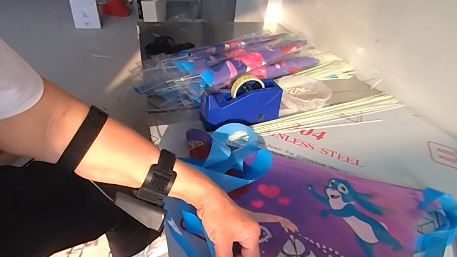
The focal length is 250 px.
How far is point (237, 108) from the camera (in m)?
0.602
